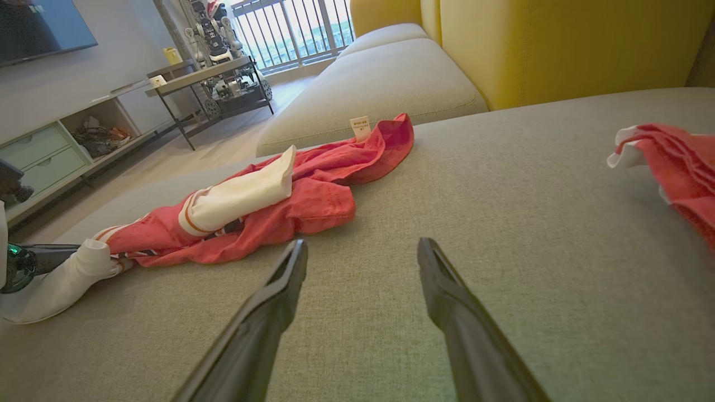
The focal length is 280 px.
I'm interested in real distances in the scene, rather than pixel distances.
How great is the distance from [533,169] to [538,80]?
354mm

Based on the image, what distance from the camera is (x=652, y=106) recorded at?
29.9 centimetres

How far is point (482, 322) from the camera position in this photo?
0.07 metres

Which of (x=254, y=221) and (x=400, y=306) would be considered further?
(x=254, y=221)

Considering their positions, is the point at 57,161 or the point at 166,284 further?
the point at 57,161

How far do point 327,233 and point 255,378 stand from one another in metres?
0.18

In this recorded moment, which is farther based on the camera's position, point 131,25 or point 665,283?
point 131,25

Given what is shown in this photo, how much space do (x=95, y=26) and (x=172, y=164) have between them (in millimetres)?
1636

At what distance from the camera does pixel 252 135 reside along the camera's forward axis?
1971 mm

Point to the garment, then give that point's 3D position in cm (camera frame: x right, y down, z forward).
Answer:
(313, 201), at (-3.6, -1.8, 21.9)

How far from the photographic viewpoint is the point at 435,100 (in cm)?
58.4

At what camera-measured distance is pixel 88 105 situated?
184.9 cm

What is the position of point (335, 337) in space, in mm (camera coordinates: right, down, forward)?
(-13, 69, 167)

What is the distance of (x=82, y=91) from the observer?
206.5 cm

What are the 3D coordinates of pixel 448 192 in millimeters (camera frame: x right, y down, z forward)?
(78, -27, 239)

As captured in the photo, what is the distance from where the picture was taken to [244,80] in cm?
281.2

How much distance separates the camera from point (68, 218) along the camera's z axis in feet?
5.27

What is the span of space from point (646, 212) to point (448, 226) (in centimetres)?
12.9

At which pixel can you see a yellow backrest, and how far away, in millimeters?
(558, 44), 433 millimeters

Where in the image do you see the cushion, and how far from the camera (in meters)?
(589, 52), 0.429 meters
